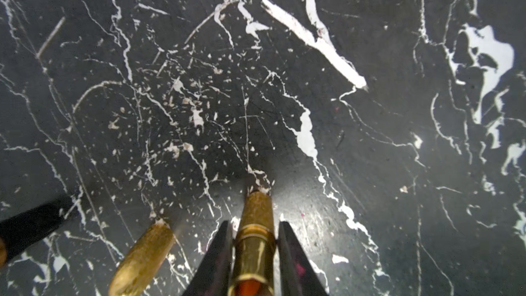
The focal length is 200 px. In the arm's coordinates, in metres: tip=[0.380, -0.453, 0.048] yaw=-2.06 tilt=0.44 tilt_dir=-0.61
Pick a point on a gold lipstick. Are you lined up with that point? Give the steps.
Gold lipstick: pixel (255, 242)
Where the gripper would land: (257, 232)
Offset right in the picture ≈ -0.002 m
Offset up in the picture ≈ 0.002 m
Picture right, in the arm's axes = (cos(yaw), sin(yaw)) = (cos(-2.06), sin(-2.06)) = (-0.470, -0.883)
Picture up, in the arm's axes = (-sin(yaw), cos(yaw)) = (0.883, -0.470)
Move = offset right * picture right + offset up * picture up = -0.002 * (-0.470, -0.883) + 0.002 * (0.883, -0.470) = (0.003, 0.001) m
Target = tip + move = (0.380, -0.453) + (0.003, 0.001) = (0.383, -0.452) m
Distance to move = sqrt(0.003^2 + 0.001^2) = 0.003 m
Lined up (within 0.02 m)? 0.003 < 0.02, so yes
